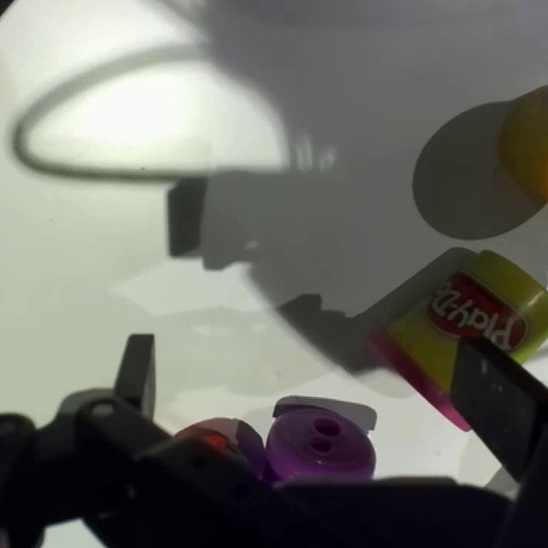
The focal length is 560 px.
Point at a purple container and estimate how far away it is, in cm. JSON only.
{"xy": [318, 446], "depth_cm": 23.2}
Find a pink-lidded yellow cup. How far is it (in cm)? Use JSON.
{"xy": [494, 305], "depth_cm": 19.7}
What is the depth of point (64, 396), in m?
0.27
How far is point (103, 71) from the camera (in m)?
0.21
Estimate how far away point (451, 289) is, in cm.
21.0
